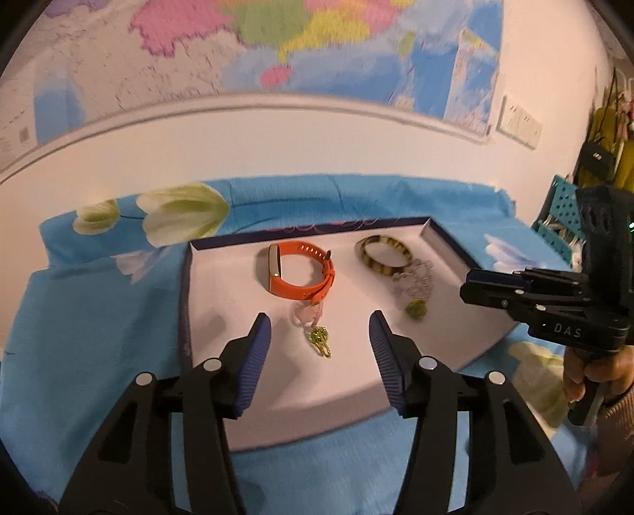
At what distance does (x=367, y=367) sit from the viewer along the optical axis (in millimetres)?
170

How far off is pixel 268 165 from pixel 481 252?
32.8 centimetres

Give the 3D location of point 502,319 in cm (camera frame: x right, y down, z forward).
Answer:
(19.9, 6.9, 20.3)

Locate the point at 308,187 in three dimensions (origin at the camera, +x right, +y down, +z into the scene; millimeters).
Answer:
(-15, -89, 314)

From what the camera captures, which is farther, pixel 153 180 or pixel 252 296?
pixel 153 180

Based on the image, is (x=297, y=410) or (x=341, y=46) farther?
(x=341, y=46)

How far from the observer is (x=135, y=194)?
24.4 centimetres

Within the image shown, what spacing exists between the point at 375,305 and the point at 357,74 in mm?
279

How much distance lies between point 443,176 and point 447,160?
32 millimetres

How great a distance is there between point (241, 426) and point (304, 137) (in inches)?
12.27

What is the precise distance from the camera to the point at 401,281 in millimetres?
239

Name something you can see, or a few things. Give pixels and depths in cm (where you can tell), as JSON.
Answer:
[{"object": "green-and-gold earring", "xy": [320, 341], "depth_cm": 17.9}, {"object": "pink charm", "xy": [305, 315], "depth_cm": 19.4}, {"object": "orange watch band", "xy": [301, 269]}, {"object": "teal rack", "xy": [555, 210]}, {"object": "mottled bangle", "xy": [384, 254]}, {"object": "clear bead bracelet", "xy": [414, 279]}]

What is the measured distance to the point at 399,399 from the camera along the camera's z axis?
0.222ft

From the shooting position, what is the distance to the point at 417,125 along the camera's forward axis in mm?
320

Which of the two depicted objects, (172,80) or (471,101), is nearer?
(172,80)

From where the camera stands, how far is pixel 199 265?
0.221 meters

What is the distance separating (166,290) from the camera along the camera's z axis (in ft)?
0.630

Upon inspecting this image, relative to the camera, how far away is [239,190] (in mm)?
285
